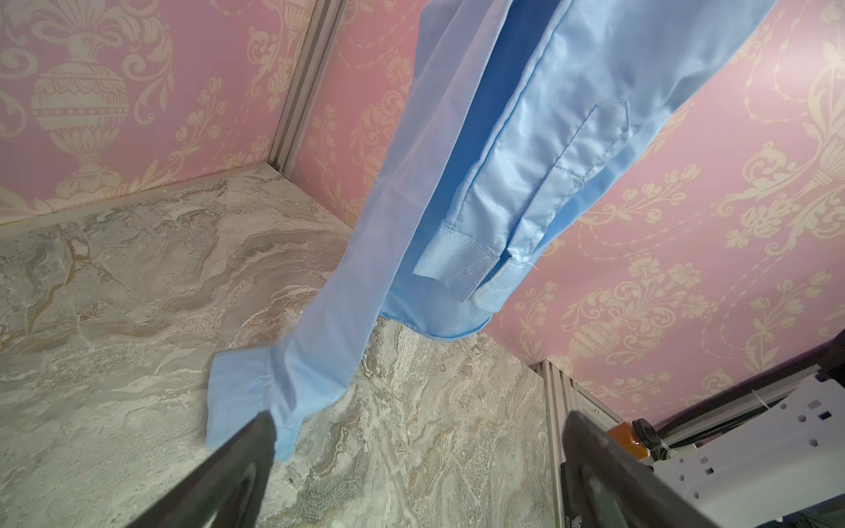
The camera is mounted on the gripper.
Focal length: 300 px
Prompt: Determine the axial distance between the fingertips and the blue fabric at (547, 94). I need it in cm. No need to be exact. Just the number.
Response: 13

Prompt: how far is the blue fabric at (547, 94) off the gripper line vertically in the hand cam
I need it in cm. No need to be exact. Just the number. Positive means down.
Response: -9

Prompt: Left or right of the gripper: the blue fabric at (547, 94)?
Response: right

